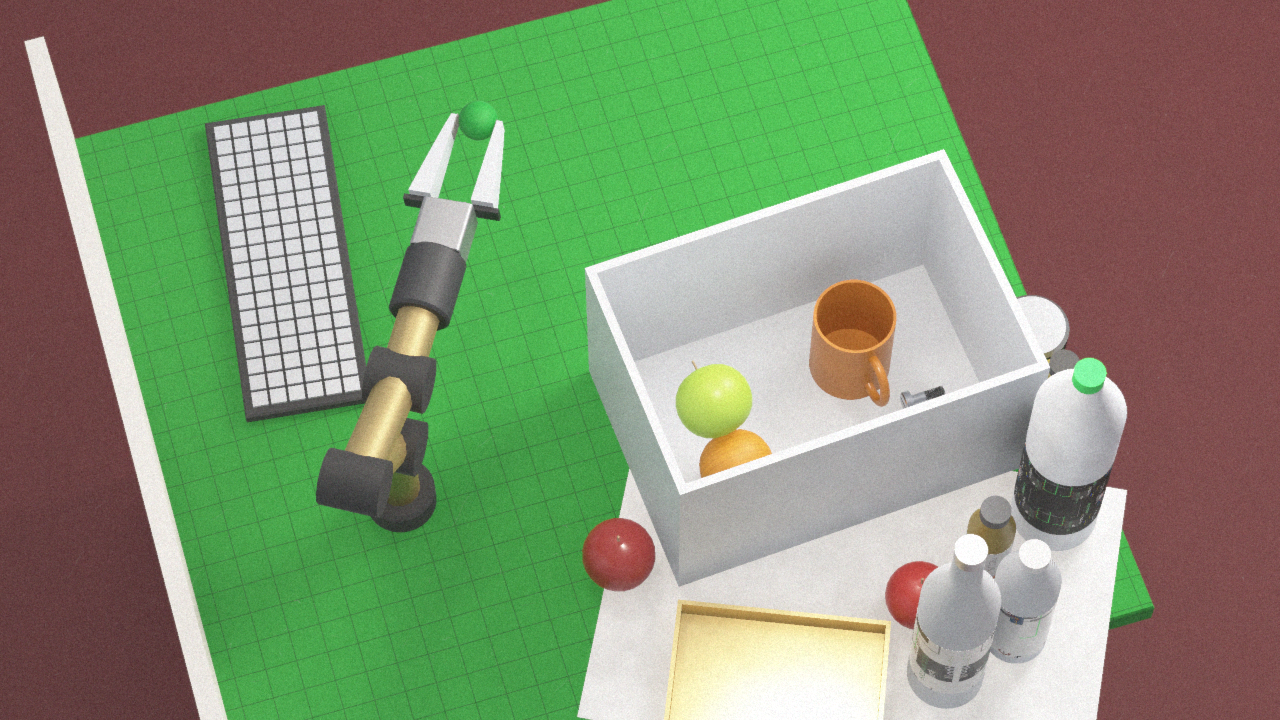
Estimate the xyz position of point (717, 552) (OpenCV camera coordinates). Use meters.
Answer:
(0.077, 0.190, 3.250)

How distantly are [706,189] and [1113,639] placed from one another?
100.4cm

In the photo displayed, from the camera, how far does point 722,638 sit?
10.702 ft

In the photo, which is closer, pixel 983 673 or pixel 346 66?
pixel 983 673

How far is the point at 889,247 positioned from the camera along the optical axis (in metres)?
3.390

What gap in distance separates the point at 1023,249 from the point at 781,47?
935 mm

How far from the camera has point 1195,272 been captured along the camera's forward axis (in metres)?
4.405

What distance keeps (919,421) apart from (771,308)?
313 mm

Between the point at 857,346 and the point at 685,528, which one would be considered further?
the point at 857,346

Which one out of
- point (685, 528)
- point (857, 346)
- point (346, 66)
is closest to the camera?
point (685, 528)

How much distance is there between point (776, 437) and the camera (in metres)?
3.363

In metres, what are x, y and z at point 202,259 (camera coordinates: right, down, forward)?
(-0.461, -0.106, 3.464)

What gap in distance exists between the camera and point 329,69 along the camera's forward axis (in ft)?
14.948

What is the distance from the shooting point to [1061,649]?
3258mm

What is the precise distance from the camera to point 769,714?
3225 millimetres

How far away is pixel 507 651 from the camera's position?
3.261 m

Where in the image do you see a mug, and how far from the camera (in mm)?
[853,341], 3408 mm

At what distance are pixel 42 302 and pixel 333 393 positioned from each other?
1133mm
